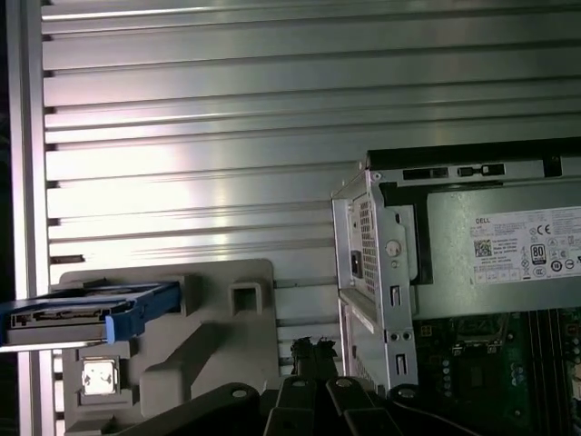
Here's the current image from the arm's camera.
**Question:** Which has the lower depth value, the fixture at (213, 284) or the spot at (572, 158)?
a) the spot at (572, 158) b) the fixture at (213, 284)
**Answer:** a) the spot at (572, 158)

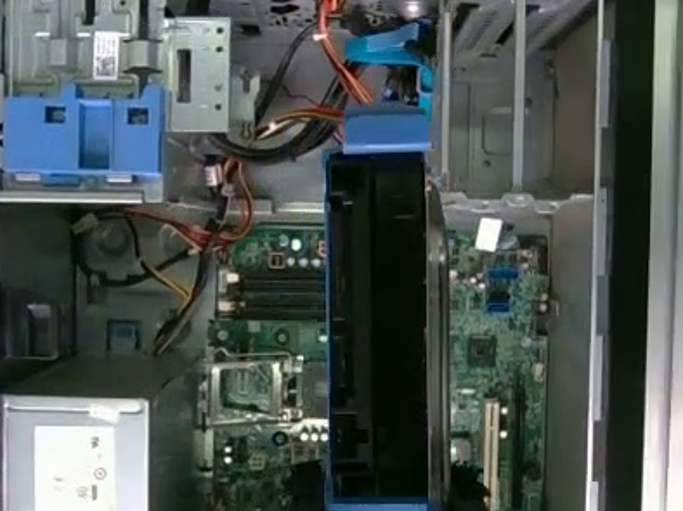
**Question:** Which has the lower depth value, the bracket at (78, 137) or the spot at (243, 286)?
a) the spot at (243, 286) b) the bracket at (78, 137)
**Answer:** b) the bracket at (78, 137)

